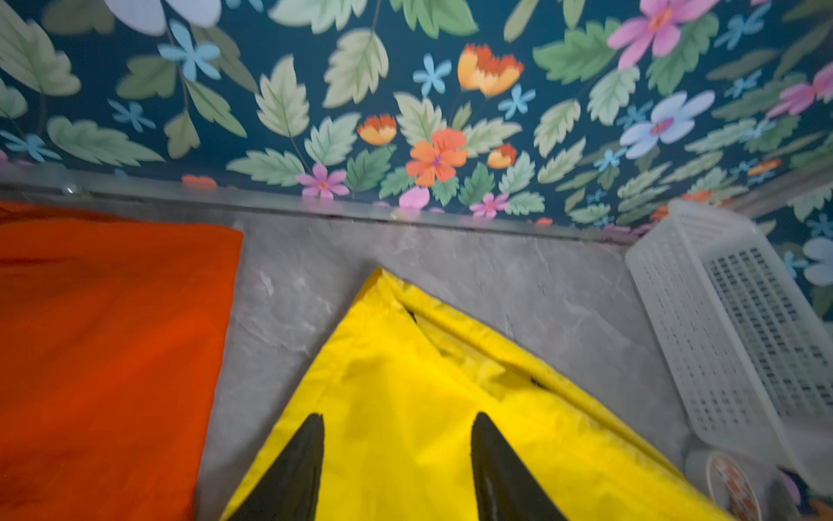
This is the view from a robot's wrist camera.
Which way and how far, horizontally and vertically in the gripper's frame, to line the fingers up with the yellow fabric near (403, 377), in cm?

0.7 to the right; 14.3 down

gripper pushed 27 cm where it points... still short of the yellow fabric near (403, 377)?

no

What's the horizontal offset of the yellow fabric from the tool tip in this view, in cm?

0.7 to the right

